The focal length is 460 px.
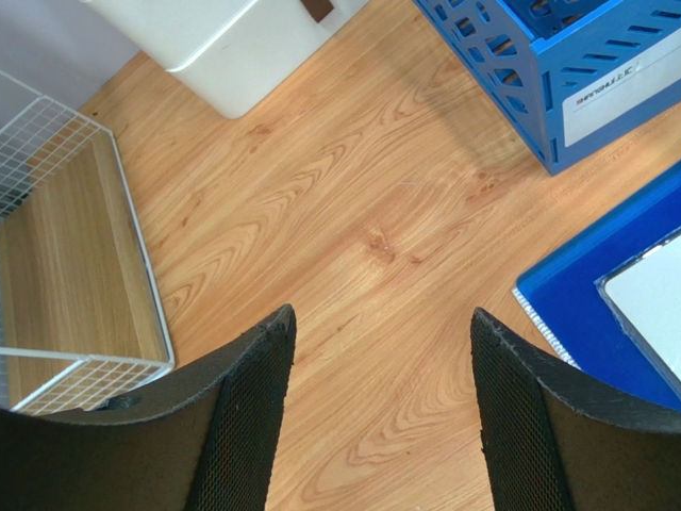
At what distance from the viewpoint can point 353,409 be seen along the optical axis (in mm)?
321

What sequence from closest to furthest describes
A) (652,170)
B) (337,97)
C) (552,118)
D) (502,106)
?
1. (552,118)
2. (652,170)
3. (502,106)
4. (337,97)

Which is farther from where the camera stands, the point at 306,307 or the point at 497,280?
the point at 306,307

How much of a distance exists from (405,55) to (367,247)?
6.85 inches

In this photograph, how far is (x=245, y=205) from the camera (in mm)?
427

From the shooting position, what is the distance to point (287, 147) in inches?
16.72

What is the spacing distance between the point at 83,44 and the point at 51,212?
197mm

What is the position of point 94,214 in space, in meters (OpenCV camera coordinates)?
(-0.257, -0.043, 0.507)

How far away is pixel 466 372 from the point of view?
0.959 feet

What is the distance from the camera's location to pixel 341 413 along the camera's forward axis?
0.324 metres

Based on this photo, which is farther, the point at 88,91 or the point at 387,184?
the point at 88,91

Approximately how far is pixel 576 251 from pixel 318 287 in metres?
0.189

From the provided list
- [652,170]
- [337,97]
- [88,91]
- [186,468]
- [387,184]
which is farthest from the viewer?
[88,91]

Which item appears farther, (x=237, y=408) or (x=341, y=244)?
(x=341, y=244)

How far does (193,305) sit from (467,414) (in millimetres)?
257

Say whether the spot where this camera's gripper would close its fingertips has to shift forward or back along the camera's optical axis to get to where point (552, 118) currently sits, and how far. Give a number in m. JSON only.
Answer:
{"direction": "forward", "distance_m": 0.094}

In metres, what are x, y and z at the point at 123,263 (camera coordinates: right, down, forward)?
(-0.206, 0.008, 0.461)

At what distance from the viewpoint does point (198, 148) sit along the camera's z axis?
48.1 centimetres

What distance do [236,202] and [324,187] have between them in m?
0.091

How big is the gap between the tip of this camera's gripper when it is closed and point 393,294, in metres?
0.187

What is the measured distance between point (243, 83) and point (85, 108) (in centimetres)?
28.2

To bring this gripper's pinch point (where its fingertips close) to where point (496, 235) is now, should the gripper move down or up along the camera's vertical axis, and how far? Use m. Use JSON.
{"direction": "up", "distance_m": 0.034}

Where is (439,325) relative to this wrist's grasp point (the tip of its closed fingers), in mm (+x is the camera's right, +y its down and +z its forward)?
(55, 28, 161)

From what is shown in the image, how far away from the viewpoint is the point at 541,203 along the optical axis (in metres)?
0.302

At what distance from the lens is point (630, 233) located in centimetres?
26.7

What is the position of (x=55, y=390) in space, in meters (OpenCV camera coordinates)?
(-0.222, 0.106, 0.380)

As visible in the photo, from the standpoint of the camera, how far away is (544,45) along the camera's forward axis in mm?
199
